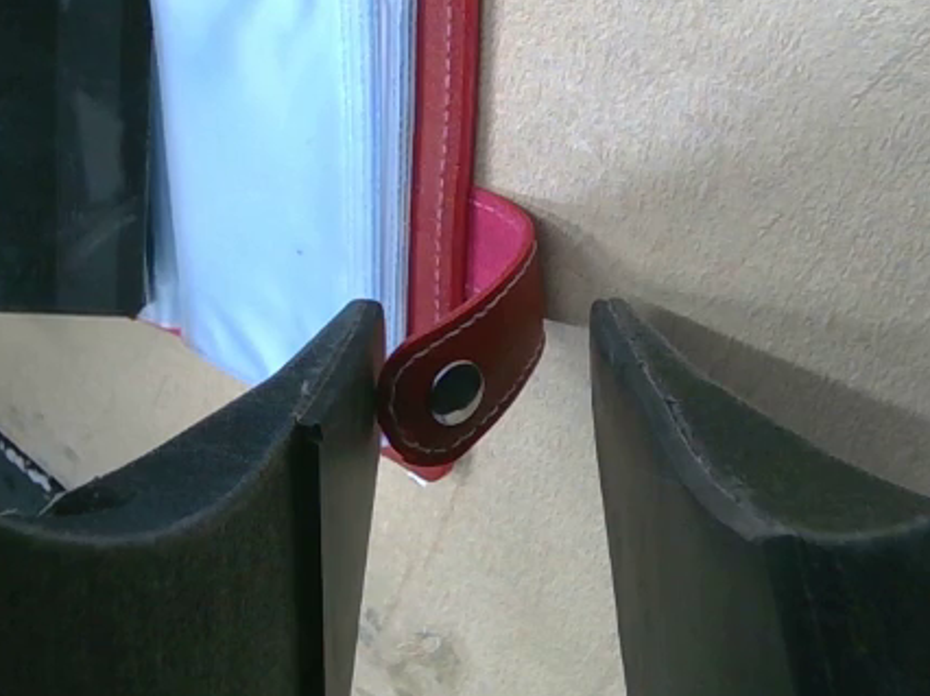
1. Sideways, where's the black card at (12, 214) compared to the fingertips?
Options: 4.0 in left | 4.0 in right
4.0 in left
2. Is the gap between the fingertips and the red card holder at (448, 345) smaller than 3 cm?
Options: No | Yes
Yes
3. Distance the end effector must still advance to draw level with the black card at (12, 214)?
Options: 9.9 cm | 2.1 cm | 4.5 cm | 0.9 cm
4.5 cm
